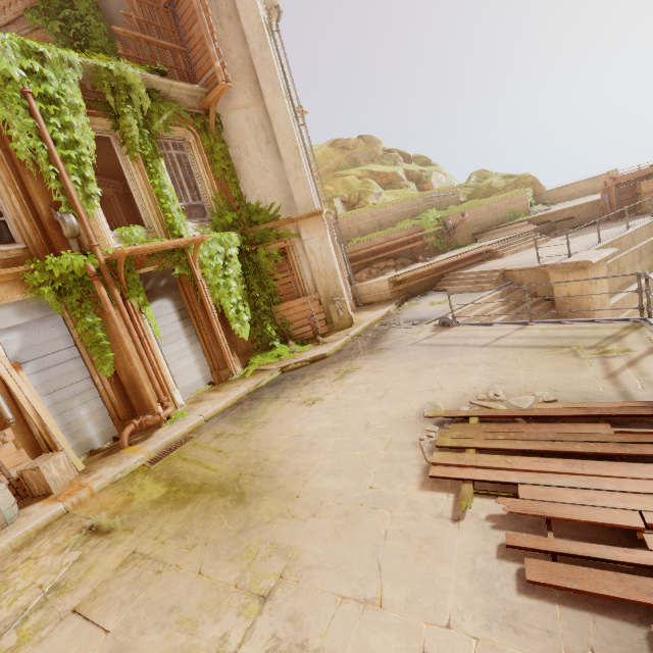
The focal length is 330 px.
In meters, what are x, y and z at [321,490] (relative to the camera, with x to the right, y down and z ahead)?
(-0.07, 2.35, 4.68)

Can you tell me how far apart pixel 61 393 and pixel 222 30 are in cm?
1200

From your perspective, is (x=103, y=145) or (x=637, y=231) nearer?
(x=103, y=145)

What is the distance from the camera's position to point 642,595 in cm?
246

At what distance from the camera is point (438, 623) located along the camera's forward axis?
8.97 ft

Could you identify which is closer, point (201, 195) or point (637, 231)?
point (201, 195)

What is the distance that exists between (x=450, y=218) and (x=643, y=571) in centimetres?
1816

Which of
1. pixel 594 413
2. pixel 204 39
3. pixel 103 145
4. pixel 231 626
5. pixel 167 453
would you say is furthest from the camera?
pixel 103 145

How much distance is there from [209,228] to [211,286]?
6.72ft

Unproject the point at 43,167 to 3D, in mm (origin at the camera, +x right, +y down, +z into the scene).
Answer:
(-6189, -3468, 7137)

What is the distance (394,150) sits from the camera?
1233 inches

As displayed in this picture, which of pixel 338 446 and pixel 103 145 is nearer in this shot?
pixel 338 446

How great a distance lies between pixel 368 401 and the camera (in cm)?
682

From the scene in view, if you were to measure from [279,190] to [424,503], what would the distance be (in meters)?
11.0

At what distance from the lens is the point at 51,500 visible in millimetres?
6352

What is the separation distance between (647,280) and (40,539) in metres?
12.1

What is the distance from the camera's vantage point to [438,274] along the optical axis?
1534cm

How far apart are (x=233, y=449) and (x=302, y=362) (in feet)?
13.6

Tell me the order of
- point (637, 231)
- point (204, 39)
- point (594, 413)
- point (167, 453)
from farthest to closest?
point (637, 231) → point (204, 39) → point (167, 453) → point (594, 413)

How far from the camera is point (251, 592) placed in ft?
11.5

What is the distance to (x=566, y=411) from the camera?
4594 mm

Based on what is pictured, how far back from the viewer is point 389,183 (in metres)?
26.9

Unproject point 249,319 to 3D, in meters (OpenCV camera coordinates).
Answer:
(-2.79, -0.24, 11.83)
